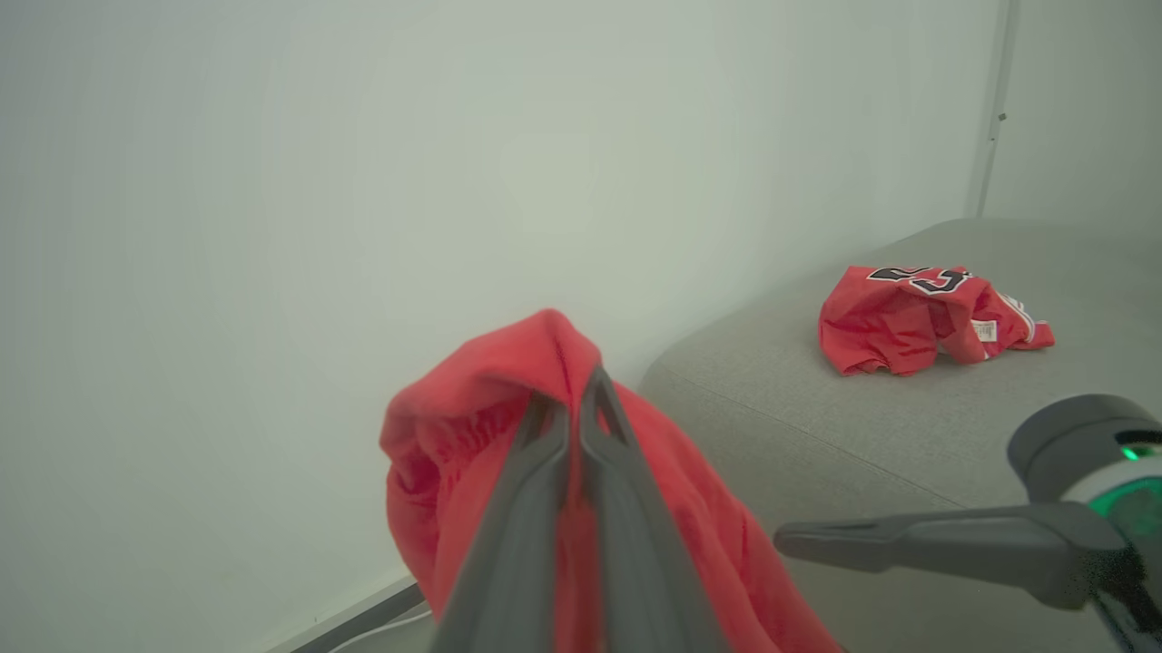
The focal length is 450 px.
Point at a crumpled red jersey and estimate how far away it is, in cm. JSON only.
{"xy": [917, 321], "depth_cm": 45.4}
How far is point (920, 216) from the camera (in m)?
1.26
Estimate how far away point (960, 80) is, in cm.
111.8
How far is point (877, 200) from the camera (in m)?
1.11
